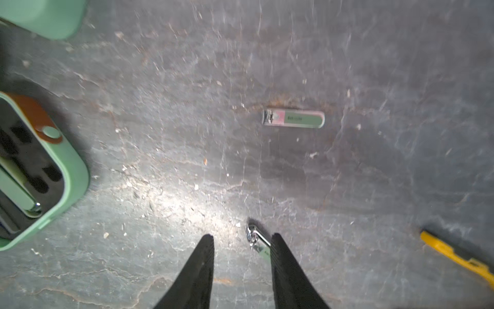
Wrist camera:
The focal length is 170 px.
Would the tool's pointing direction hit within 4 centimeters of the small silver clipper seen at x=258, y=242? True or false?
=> false
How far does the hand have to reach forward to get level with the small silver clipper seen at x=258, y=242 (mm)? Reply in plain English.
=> Looking down the gripper's axis, the fingertips are behind the small silver clipper seen at x=258, y=242 by 53 millimeters.
